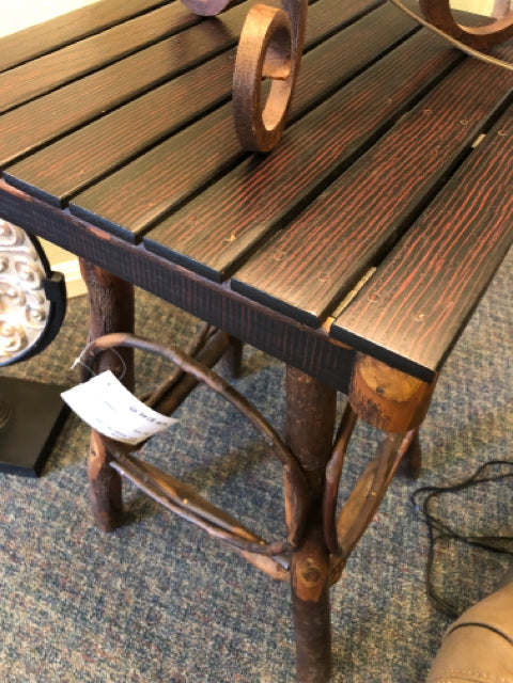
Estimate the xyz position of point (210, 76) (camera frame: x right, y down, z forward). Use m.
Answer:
(-0.05, -0.31, 0.75)

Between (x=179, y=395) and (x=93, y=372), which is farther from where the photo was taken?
(x=179, y=395)

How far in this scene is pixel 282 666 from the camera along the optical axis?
95 cm

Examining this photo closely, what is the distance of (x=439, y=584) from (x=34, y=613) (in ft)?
2.11

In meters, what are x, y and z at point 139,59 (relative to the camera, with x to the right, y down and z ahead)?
(-0.14, -0.35, 0.78)

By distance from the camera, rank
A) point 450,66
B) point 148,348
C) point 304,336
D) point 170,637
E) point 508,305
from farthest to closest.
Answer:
point 508,305
point 170,637
point 450,66
point 148,348
point 304,336

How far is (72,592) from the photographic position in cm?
102

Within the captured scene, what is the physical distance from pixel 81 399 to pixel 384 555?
0.60 metres

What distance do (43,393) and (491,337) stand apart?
0.97 meters

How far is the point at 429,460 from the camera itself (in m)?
1.21

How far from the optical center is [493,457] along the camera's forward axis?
121 centimetres

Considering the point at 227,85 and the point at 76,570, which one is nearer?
the point at 227,85

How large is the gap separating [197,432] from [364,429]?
0.33 metres

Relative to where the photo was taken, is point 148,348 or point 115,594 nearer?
point 148,348

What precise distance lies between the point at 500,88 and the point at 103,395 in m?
0.59

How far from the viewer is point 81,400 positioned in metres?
0.75

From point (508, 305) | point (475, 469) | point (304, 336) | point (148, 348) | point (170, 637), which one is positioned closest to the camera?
point (304, 336)

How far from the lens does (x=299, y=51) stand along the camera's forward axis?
2.09 feet

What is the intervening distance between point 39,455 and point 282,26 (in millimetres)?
859

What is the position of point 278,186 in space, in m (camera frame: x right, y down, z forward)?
(0.02, -0.14, 0.59)

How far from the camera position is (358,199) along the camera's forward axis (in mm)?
583

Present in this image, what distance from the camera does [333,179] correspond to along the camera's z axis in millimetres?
610

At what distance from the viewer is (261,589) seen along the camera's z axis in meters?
1.03
